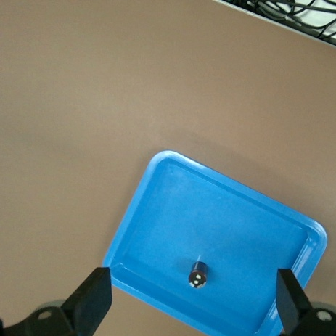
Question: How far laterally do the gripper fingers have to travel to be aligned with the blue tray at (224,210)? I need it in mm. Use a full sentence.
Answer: In the left-right direction, the blue tray at (224,210) is displaced from the claw by 32 millimeters right.

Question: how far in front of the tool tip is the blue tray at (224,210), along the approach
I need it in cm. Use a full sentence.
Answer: To be level with the blue tray at (224,210), the gripper must still advance 34.7 centimeters.

